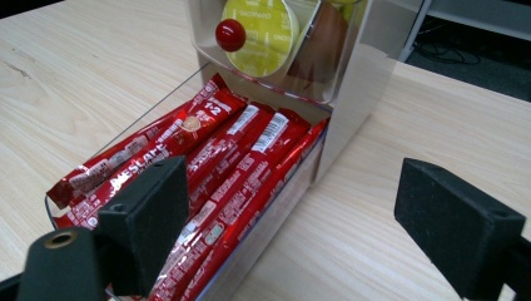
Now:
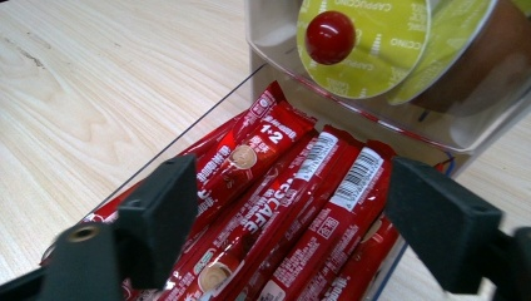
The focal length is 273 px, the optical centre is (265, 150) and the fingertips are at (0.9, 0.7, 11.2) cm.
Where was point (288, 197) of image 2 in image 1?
[221, 147]
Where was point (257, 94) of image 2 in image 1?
[205, 84]
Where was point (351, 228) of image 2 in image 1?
[262, 163]
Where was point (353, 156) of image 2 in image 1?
[269, 118]
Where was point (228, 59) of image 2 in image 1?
[192, 65]
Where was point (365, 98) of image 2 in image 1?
[267, 75]
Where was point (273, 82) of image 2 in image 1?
[216, 74]
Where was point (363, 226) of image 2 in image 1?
[272, 162]
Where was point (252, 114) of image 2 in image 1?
[199, 97]
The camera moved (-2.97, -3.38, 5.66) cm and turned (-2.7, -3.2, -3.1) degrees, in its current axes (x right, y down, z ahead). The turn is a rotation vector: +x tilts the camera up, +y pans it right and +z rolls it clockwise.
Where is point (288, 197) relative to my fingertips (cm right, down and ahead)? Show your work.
Match in image 1: (221, 147)
Lens distortion: small
Corrected for the turn = (221, 147) rotated by (2.7, 3.2, 3.1) degrees = (237, 132)
Shift in y = 132 - 197 = -65 px
Pixels from centre = 132 - 150 = -18 px
Depth = (focal length × move down - pixels from centre × move ahead) / shift = (273 × (-3.38) - (-18) × 5.66) / (-65) = (-922.74 - (-101.88)) / (-65) = -820.86 / (-65) = 12.6 cm
Right of the camera = (x - centre x) × depth / focal length = (288 - 265) × 12.6 / 273 = 1.1 cm
Down from the camera = (y - centre y) × depth / focal length = (197 - 150) × 12.6 / 273 = 2.2 cm
From the fingertips = (right, down, depth) - fingertips = (1.1, 2.2, 12.6) - (0.9, 0.7, 11.2) = (0.2, 1.5, 1.4) cm
Between the fingers? no
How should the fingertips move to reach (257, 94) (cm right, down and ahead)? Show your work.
Match in image 1: (205, 84)
Lens distortion: small
Corrected for the turn = (205, 84) rotated by (2.7, 3.2, 3.1) degrees = (224, 68)
Shift in x = 224 - 257 = -33 px
Pixels from centre = 224 - 265 = -41 px
Depth = (focal length × move right - pixels from centre × move ahead) / shift = (273 × (-2.97) - (-41) × 5.66) / (-33) = (-810.81 - (-232.06)) / (-33) = -578.75 / (-33) = 17.5 cm
Right of the camera = (x - centre x) × depth / focal length = (257 - 265) × 17.5 / 273 = -0.5 cm
Down from the camera = (y - centre y) × depth / focal length = (94 - 150) × 17.5 / 273 = -3.6 cm
From the fingertips = (right, down, depth) - fingertips = (-0.5, -3.6, 17.5) - (0.9, 0.7, 11.2) = (-1.4, -4.3, 6.3) cm
Between the fingers? no
